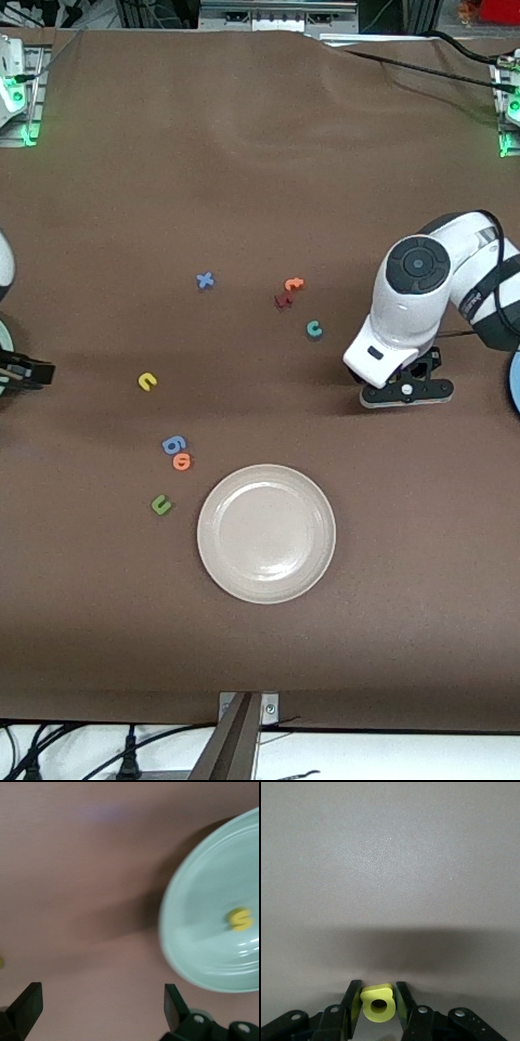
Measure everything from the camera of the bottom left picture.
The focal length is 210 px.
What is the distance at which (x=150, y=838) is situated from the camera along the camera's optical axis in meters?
0.189

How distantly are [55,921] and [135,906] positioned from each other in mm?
88

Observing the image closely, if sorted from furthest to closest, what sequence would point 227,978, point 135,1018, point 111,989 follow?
point 135,1018 > point 111,989 > point 227,978

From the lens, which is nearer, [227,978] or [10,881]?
[10,881]

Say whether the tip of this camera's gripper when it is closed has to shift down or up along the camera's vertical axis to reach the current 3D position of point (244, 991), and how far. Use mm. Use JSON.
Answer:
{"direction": "down", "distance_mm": 31}

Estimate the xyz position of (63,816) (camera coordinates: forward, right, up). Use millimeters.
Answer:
(177, -57, 82)

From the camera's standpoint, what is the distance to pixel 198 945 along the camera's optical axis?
236 mm

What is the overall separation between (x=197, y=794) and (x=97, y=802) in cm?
8.4

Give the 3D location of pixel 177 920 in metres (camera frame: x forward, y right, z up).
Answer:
(0.214, 0.048, -0.008)

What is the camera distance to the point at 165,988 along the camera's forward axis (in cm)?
14.2

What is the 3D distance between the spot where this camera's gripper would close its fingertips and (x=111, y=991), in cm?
12.1

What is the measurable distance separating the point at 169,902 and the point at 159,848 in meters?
0.051

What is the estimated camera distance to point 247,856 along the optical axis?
196 millimetres

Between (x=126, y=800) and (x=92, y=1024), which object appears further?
(x=92, y=1024)

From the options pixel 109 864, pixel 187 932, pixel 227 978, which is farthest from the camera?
pixel 227 978

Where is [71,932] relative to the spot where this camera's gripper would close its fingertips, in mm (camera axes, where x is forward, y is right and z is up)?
(67, -46, 37)

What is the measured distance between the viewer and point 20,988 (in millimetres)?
264

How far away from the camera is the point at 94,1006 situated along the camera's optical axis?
0.286m

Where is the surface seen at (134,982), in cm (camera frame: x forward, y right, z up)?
(26.8, 0.6, -9.0)

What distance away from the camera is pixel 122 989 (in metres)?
0.273

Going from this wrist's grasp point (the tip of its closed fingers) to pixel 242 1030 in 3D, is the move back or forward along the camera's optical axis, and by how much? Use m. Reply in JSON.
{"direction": "back", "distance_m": 0.067}

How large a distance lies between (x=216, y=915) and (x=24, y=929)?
208mm

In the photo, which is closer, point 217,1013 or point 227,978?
point 227,978

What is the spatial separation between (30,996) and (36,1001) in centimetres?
1.3

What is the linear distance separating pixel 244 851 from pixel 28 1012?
21.3 centimetres

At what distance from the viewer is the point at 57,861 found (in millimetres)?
194

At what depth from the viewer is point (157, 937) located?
0.780 ft
